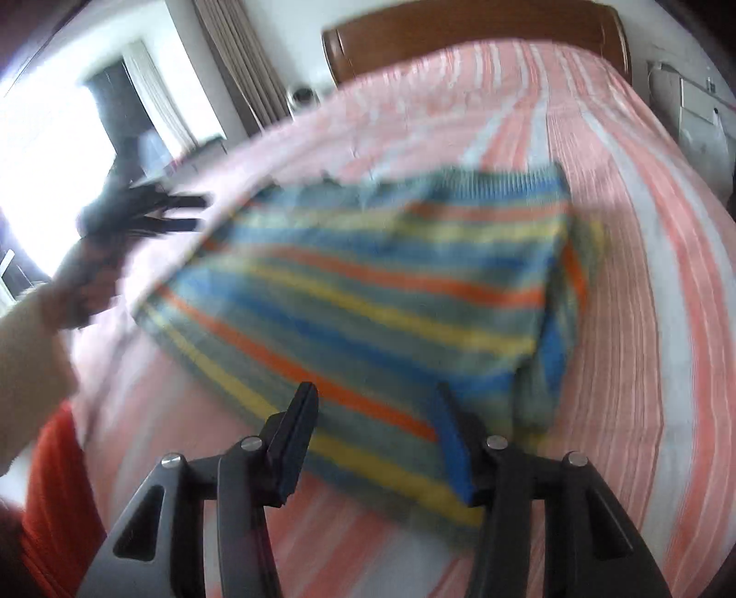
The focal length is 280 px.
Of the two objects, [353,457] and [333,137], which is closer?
[353,457]

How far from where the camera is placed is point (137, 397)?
16.3 cm

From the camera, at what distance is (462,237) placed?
0.548 ft

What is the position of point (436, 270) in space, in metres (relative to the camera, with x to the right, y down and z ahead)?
(0.036, -0.026, 0.156)

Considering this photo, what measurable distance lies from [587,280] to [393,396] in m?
0.125

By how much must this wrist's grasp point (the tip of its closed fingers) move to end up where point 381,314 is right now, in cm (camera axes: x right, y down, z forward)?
(0.4, -3.7, 1.9)

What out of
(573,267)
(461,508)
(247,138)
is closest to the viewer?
(461,508)

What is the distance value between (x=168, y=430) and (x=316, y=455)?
110mm

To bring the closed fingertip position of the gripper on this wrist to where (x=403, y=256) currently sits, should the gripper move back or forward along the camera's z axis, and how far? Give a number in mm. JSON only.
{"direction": "forward", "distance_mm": 43}

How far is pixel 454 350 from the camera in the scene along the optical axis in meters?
0.122

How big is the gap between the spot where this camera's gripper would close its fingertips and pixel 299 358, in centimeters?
4.5

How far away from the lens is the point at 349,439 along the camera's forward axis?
11.1cm

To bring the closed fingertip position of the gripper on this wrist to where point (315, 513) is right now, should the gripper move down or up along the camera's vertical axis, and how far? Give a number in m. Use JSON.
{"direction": "down", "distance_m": 0.043}

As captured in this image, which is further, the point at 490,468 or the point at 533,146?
the point at 533,146

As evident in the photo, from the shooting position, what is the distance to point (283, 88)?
5.680 ft

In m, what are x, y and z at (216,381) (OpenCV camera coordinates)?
(-0.094, 0.040, 0.150)

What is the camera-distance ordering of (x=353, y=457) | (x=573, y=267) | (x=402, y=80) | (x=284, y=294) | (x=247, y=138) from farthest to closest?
(x=247, y=138), (x=402, y=80), (x=284, y=294), (x=573, y=267), (x=353, y=457)

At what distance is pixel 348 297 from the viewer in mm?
163

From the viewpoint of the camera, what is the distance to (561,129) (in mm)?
269

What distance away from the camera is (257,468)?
2.48 inches

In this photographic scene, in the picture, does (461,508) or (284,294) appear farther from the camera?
(284,294)

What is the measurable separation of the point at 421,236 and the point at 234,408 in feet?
0.509

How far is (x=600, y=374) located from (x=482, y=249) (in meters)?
0.096

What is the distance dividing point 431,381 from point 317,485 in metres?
0.066

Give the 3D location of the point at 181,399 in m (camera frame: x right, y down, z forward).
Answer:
(-0.124, 0.054, 0.148)

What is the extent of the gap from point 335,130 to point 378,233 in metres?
0.511

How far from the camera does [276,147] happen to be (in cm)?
61.9
